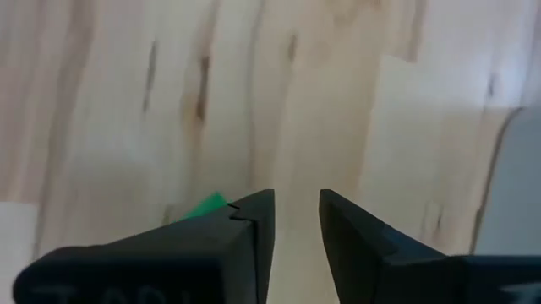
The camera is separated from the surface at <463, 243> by 15.4cm.
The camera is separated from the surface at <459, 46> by 14.3cm.
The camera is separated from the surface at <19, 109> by 9.8cm.
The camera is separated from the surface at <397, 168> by 13.9cm.
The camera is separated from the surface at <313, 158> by 12.8cm.
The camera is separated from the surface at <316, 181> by 12.9cm.
